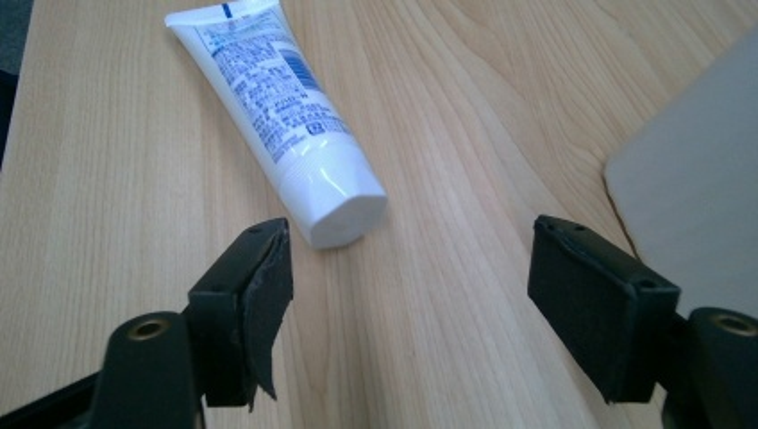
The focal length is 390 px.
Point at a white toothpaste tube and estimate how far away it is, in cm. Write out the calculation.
Pixel: (235, 36)
Edge pixels: (246, 137), (321, 89)
Span in pixels = √((321 − 246)² + (137 − 89)²) = 89 px
Actual span ≈ 3.8 cm
Depth = focal length × actual span ÷ span in pixels = 390 × 3.8 ÷ 89 = 16.7 cm
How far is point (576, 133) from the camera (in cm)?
21.8
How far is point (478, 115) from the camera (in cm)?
21.4
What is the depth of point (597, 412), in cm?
15.7
